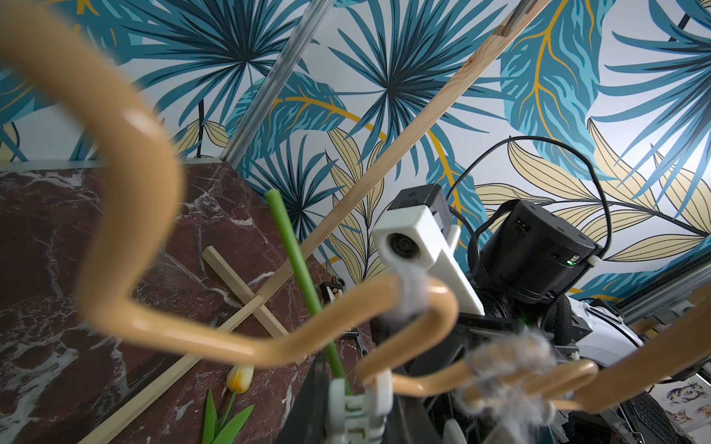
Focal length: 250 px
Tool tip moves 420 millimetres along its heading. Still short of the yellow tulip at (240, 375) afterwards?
No.
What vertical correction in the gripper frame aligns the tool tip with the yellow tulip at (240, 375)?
Shift 10.5 inches down.
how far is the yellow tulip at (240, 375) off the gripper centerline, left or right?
Should be 6.6 inches left.
